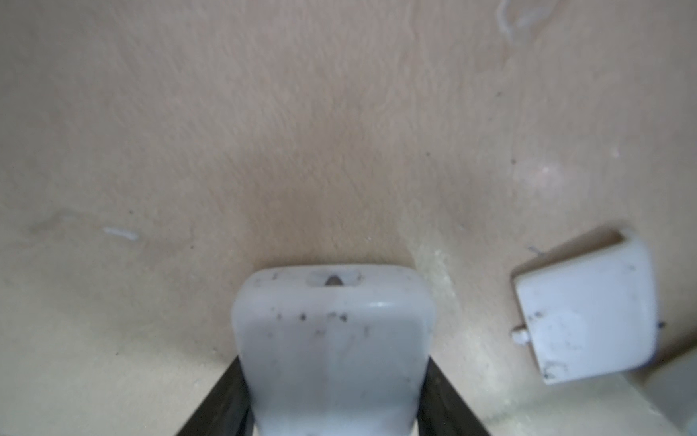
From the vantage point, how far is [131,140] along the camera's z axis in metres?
0.060

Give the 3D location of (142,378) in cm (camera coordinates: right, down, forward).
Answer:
(-7.5, 5.4, 9.3)

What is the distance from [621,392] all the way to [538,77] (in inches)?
4.20

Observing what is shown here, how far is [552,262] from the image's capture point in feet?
0.258

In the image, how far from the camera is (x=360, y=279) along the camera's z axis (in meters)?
0.069

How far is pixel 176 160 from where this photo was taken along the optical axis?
0.063 metres

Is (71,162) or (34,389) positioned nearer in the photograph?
(71,162)

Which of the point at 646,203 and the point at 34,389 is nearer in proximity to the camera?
the point at 646,203

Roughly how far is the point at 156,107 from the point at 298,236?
1.71 inches

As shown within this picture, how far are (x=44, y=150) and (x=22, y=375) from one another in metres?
0.088

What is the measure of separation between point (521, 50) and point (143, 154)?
8.8cm

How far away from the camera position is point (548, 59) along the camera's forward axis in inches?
2.32

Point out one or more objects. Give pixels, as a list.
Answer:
- remote control [333, 345]

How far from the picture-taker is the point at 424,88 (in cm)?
6.0

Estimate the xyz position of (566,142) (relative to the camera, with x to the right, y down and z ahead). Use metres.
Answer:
(0.051, -0.017, 0.066)

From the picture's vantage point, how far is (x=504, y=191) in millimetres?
71

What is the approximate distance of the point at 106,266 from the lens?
0.074 metres
